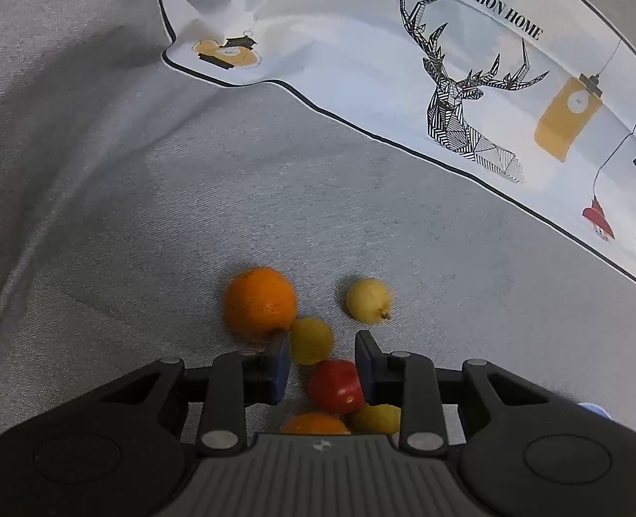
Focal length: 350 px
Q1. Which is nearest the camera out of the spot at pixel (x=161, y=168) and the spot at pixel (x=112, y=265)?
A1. the spot at pixel (x=112, y=265)

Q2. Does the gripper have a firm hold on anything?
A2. Not clearly; its fingers look open

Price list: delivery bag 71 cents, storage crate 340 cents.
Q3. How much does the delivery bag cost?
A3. 71 cents

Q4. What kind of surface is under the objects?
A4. They are lying on a surface covered with grey fabric.

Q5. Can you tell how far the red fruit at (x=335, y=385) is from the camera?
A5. about 166 mm

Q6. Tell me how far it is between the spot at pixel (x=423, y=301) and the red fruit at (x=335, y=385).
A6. about 97 mm

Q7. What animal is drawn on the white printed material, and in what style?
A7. It shows a deer with antlers, drawn in black geometric lines.

